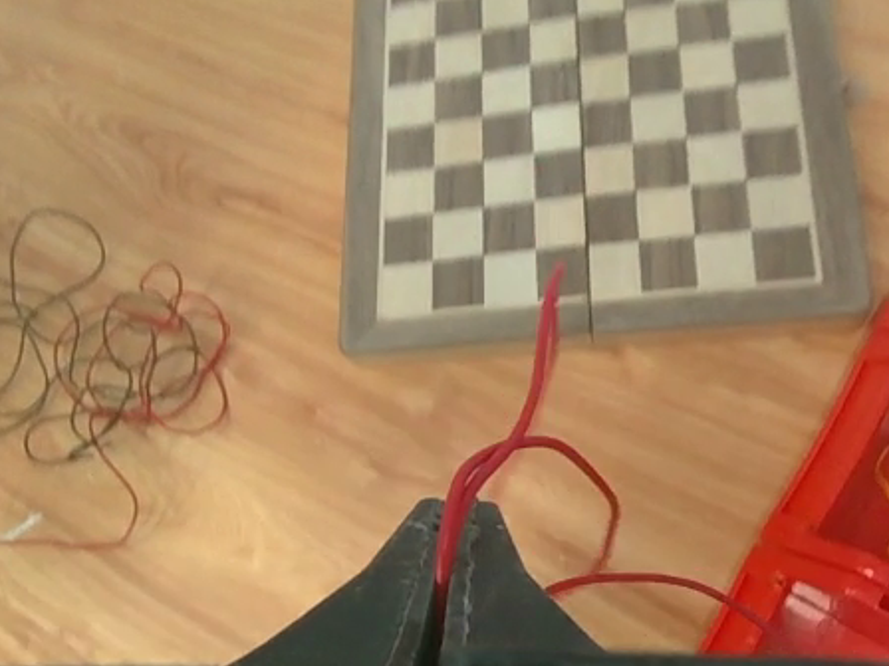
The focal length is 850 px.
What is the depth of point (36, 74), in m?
0.628
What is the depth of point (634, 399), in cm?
47.1
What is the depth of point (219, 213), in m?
0.561
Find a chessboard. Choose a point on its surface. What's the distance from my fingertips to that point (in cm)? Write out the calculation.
Where the fingertips would meet: at (445, 526), depth ≈ 14.9 cm
Chessboard: at (596, 119), depth ≈ 49.4 cm
Ahead = object depth − fingertip depth = 49.4 − 14.9 = 34.5 cm
Right of the fingertips ≈ 7.4 cm
Down from the fingertips ≈ -19.4 cm
Straight-line distance = √(ahead² + right² + down²) = √(34.5² + 7.4² + (-19.4)²) = 40.3 cm
